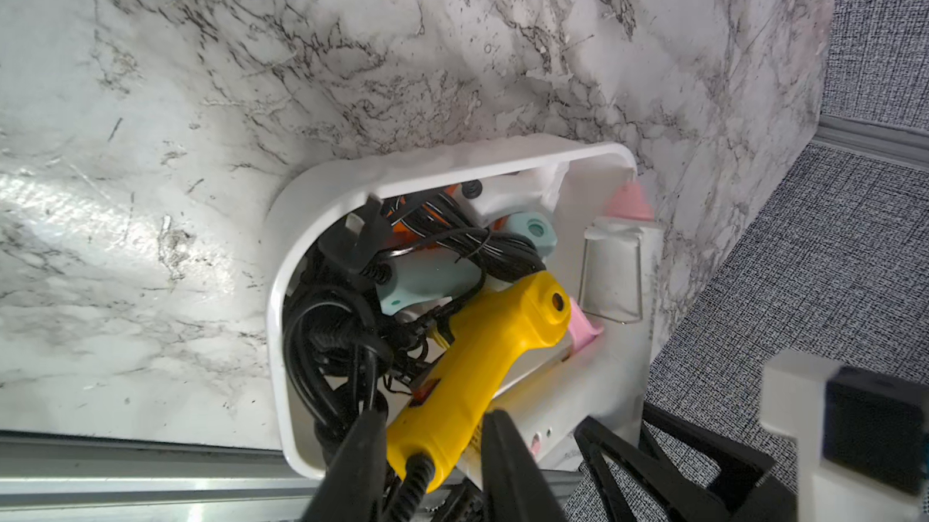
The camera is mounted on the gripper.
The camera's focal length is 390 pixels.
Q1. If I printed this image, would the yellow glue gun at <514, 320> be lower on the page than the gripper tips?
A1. Nope.

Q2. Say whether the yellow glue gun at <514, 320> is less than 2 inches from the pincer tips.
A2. Nope.

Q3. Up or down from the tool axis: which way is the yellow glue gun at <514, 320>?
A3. Down.

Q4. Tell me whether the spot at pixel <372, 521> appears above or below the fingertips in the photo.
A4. Below.

